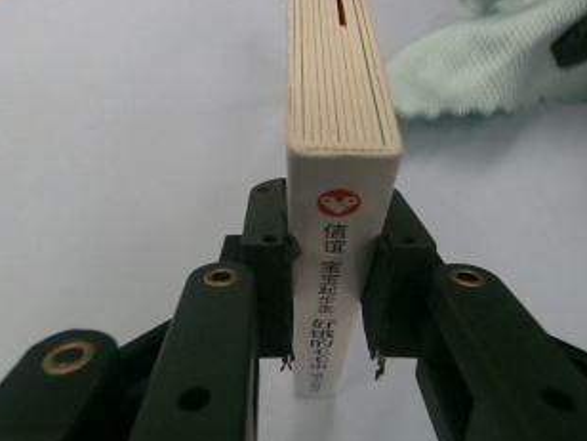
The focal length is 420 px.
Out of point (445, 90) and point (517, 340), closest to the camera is point (517, 340).
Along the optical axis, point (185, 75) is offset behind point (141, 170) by 53 millimeters.
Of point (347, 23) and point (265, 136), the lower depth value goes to point (347, 23).
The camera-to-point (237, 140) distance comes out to 244 millimeters.
